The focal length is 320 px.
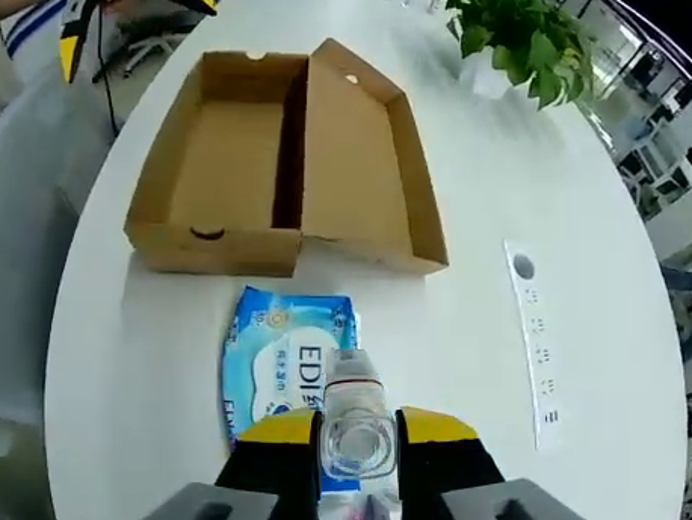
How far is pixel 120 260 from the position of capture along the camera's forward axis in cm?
28.8

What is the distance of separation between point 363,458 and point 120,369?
273 millimetres

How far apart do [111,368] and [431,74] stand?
74.4 cm

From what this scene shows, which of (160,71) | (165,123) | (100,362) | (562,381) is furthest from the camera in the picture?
(160,71)

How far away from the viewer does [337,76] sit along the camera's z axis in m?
0.396

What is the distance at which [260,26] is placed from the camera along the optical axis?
0.568 m

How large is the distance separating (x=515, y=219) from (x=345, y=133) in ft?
0.948

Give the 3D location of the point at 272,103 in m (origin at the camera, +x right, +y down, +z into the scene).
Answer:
(-0.112, -0.237, 0.433)

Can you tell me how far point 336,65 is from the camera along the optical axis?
0.392 meters

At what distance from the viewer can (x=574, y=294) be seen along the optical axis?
15.87 inches

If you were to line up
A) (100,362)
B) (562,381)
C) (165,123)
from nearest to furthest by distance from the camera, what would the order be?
(100,362), (165,123), (562,381)

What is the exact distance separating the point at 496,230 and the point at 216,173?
382 mm

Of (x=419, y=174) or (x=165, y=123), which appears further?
(x=419, y=174)

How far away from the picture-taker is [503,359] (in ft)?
1.086

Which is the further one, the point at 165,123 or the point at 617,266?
the point at 617,266

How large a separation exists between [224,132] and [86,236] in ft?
0.751

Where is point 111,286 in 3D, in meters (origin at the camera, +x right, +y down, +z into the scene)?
(-0.253, 0.026, 0.273)

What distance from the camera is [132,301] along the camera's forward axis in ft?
0.897

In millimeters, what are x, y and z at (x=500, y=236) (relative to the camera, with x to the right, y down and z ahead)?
(219, -35, 414)

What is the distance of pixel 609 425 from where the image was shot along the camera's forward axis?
314mm

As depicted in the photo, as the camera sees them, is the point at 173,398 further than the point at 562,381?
No

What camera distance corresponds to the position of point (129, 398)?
0.232m

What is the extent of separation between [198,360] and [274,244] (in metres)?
0.134
